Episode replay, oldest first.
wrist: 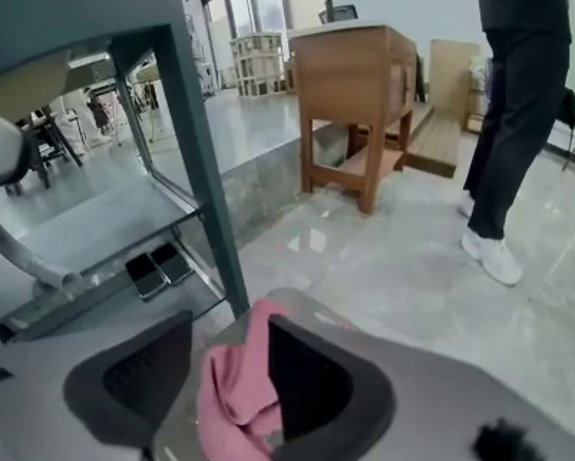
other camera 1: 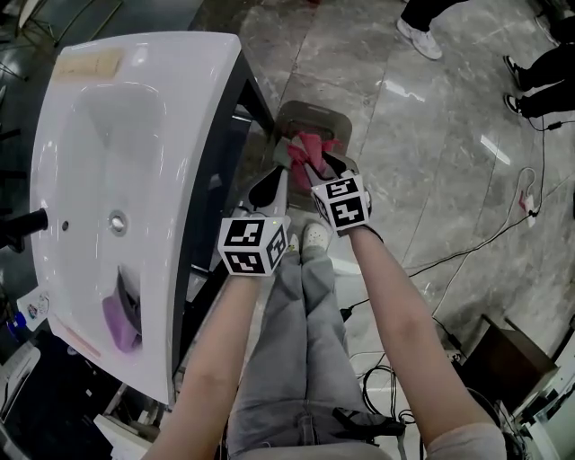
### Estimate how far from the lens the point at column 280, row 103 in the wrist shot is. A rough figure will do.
I'd say 204 centimeters.

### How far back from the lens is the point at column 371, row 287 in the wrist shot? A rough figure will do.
That's 71 centimeters.

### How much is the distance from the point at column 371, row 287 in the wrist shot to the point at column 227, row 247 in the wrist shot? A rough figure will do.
It comes to 56 centimeters.

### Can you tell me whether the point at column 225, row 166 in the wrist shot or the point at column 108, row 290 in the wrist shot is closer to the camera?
The point at column 108, row 290 in the wrist shot sits closer.

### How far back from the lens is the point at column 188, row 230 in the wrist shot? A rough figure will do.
Looks like 71 centimeters.

